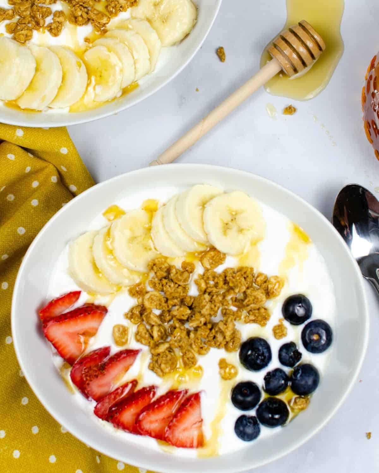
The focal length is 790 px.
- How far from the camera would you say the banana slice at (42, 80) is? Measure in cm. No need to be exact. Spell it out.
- Forty-one centimetres.
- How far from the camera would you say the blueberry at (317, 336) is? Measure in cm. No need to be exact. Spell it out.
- Forty centimetres.
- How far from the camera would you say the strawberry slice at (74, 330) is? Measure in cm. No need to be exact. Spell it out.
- Forty centimetres.
